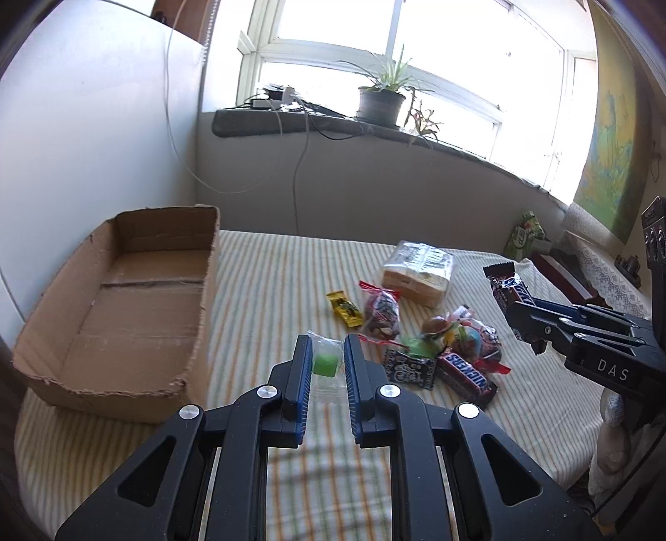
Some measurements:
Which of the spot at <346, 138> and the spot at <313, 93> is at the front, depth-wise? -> The spot at <346, 138>
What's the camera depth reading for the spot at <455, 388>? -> 198 mm
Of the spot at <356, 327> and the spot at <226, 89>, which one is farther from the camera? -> The spot at <226, 89>
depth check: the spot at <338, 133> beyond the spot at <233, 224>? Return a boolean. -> False
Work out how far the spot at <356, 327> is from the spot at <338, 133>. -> 549 mm
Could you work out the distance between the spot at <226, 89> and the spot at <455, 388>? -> 1002 mm
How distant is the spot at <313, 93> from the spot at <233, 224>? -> 953 mm
